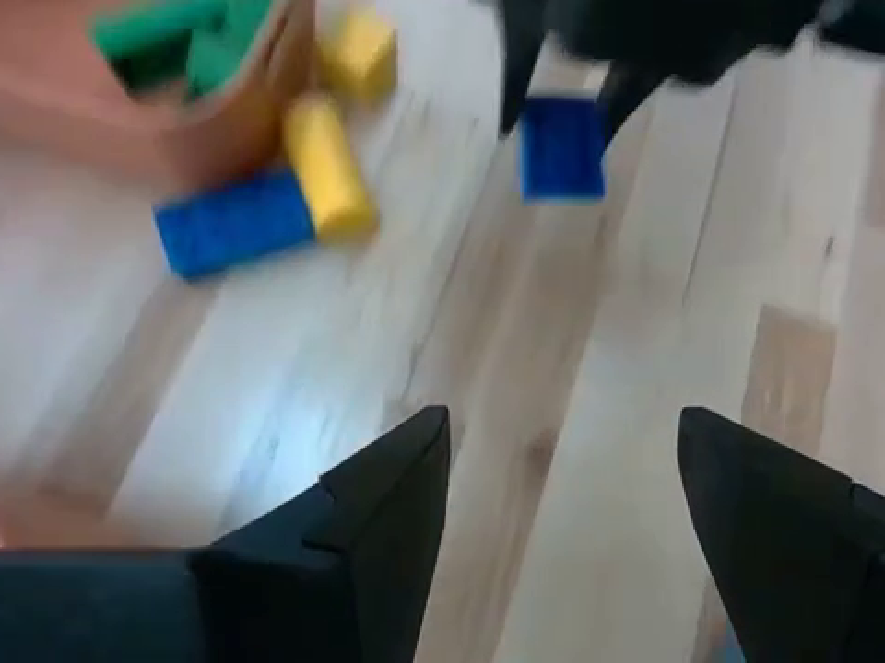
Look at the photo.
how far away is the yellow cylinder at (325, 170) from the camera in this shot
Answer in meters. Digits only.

0.277

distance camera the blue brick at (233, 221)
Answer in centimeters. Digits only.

26.9

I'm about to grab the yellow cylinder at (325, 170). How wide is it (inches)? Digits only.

1.1

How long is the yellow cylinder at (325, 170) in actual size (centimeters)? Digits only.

7.1

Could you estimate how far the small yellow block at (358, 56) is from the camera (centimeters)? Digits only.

29.0

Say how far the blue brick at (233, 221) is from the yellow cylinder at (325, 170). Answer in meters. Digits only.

0.048

